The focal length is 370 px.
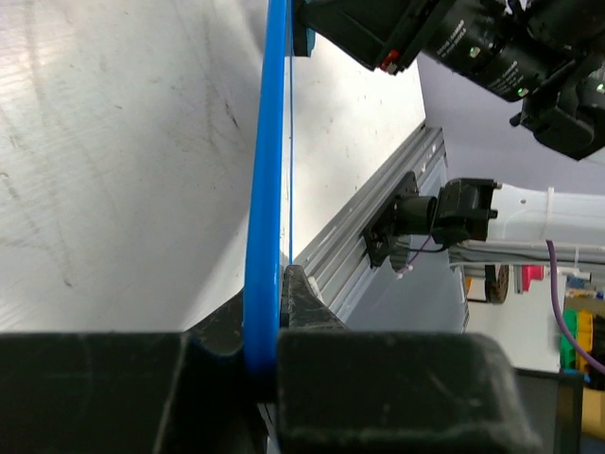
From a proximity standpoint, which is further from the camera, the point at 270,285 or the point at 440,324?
the point at 440,324

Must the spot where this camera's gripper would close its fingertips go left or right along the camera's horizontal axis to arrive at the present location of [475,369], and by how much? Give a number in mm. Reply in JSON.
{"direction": "right", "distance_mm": 22}

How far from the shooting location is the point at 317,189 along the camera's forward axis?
17.14 inches

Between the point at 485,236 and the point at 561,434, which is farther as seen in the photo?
the point at 561,434

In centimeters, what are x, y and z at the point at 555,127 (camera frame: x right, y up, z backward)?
(22.0, 8.8, -31.1)

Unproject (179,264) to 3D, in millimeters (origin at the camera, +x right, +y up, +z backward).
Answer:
(-90, -26, -289)

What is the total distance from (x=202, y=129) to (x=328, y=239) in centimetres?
21.7

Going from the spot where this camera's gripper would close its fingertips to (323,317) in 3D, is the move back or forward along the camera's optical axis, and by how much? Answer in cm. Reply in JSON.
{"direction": "back", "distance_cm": 5.8}

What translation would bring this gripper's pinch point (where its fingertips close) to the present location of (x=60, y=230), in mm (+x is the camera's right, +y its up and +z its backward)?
(-136, 17, -72)

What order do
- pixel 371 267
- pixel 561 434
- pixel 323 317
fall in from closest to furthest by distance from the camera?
pixel 323 317
pixel 371 267
pixel 561 434

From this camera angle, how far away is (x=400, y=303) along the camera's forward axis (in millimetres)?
655

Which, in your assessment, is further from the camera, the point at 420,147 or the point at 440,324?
the point at 440,324

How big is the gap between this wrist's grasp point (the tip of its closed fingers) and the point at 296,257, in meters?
0.260

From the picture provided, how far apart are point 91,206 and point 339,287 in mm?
326

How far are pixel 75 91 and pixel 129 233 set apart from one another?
3.73 inches

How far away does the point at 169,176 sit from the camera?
0.280 metres

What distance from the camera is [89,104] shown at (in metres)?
0.232

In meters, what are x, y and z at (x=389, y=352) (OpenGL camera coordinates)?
(0.009, -0.011, -0.034)

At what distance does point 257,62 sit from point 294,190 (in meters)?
0.131

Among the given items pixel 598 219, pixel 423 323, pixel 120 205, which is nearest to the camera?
pixel 120 205

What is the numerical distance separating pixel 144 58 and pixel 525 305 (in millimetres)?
3154

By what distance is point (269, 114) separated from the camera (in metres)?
0.087

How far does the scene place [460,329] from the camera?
1020 mm

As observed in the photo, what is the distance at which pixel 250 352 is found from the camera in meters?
0.062

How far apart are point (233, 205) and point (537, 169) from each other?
675 mm

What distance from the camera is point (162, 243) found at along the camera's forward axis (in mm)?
276

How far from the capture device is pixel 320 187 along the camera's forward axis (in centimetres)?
44.1
